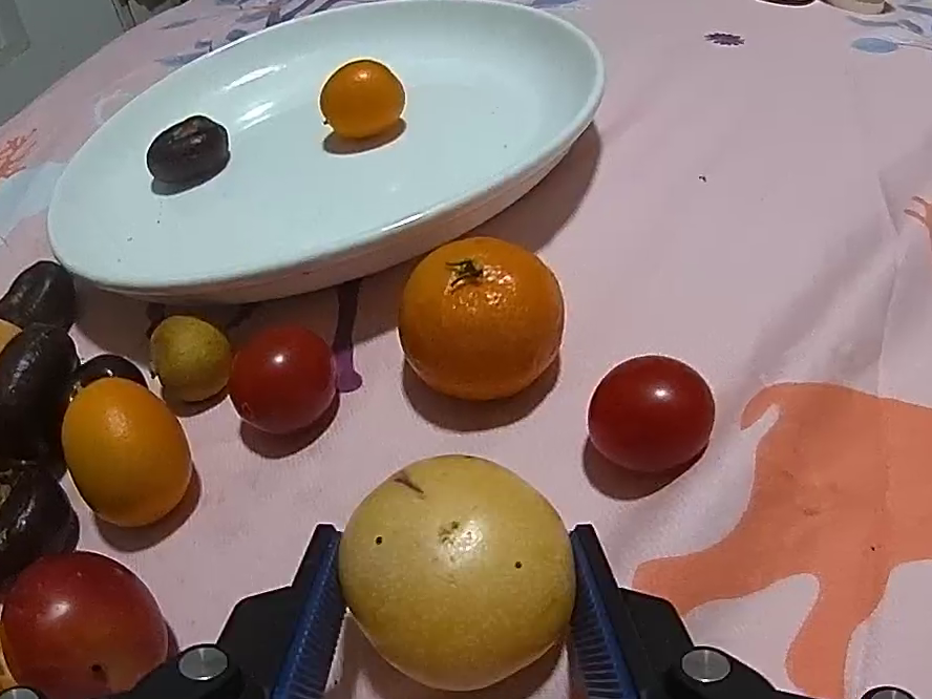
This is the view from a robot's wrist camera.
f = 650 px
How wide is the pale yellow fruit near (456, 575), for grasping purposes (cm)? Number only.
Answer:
4.1
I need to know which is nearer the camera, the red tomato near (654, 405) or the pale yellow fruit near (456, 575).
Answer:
pale yellow fruit
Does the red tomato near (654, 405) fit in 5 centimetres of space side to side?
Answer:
yes
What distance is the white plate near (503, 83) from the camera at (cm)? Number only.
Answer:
29.6
